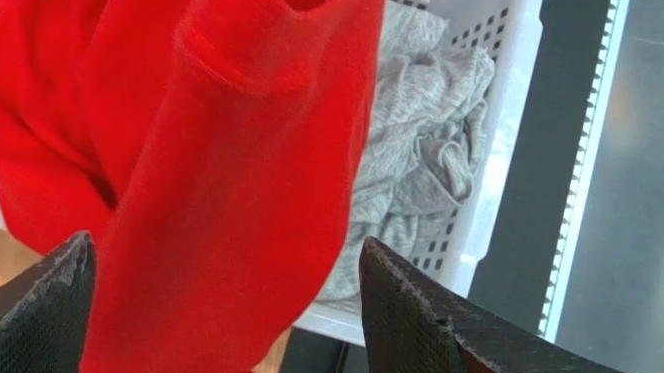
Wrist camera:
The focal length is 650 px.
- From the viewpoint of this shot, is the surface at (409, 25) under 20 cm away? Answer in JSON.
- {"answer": false}
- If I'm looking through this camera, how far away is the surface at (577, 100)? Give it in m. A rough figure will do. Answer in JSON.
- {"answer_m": 0.48}
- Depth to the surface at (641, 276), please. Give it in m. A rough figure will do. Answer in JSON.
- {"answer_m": 0.47}
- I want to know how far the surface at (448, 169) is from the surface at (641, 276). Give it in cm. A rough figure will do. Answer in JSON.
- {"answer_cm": 19}
